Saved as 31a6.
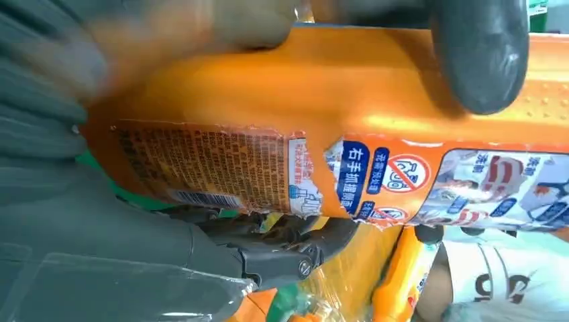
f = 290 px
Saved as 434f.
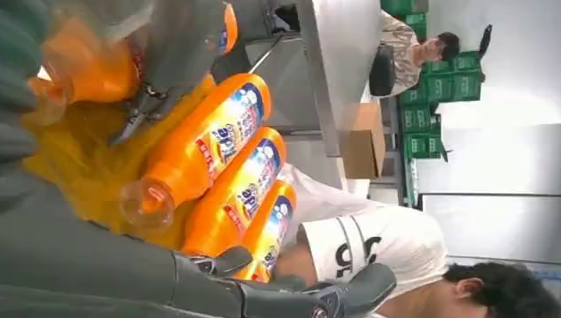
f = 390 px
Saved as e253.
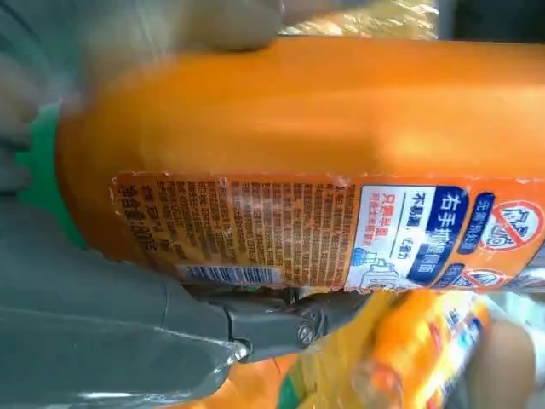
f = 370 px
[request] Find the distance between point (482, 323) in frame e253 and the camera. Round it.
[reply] Roughly 55 centimeters from the viewpoint.
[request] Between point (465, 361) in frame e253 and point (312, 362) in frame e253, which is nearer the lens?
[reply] The closer one is point (312, 362) in frame e253.
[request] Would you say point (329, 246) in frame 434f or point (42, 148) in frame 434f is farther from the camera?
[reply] The farther one is point (329, 246) in frame 434f.
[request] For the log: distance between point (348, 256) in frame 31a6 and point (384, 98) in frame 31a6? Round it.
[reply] They're about 38 centimeters apart.
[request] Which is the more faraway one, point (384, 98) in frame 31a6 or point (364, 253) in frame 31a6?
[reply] That's point (364, 253) in frame 31a6.
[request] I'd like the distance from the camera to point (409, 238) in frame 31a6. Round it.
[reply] 58 centimeters.
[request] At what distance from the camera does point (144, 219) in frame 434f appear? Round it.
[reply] Depth: 41 centimeters.
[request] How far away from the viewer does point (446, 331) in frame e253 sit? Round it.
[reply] The depth is 43 centimeters.
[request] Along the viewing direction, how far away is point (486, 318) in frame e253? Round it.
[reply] It's 57 centimeters away.
